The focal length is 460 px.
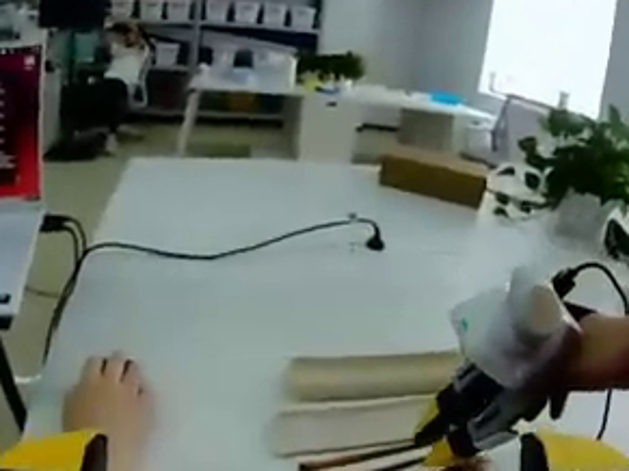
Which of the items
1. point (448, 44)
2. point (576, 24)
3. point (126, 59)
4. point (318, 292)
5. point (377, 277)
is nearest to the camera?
point (318, 292)

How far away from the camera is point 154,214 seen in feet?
2.963

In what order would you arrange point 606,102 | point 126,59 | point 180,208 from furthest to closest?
point 126,59 → point 606,102 → point 180,208

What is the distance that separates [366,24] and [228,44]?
1.765 metres

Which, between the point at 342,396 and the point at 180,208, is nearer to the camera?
the point at 342,396

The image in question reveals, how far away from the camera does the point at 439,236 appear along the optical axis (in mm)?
980

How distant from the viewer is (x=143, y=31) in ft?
15.315

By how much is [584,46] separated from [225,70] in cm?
288.6

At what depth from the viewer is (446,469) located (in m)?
0.406

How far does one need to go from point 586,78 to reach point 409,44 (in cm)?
308.6

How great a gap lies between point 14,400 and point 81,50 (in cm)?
376.6

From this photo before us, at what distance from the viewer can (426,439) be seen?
38.9cm

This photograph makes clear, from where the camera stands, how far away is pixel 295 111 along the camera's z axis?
326.9 cm

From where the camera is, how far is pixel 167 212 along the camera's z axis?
920mm

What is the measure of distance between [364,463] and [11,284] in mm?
418

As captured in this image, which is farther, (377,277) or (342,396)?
(377,277)

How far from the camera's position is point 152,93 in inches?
184.95

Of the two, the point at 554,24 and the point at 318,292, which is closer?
the point at 318,292

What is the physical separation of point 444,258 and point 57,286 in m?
1.715

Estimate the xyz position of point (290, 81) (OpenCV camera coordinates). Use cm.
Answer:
(-18.2, -113.3, 323.2)

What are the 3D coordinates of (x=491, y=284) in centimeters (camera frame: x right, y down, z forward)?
(32.6, 9.0, 79.7)

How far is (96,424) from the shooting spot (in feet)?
1.170

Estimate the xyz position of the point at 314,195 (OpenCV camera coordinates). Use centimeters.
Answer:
(-0.1, -9.8, 112.5)
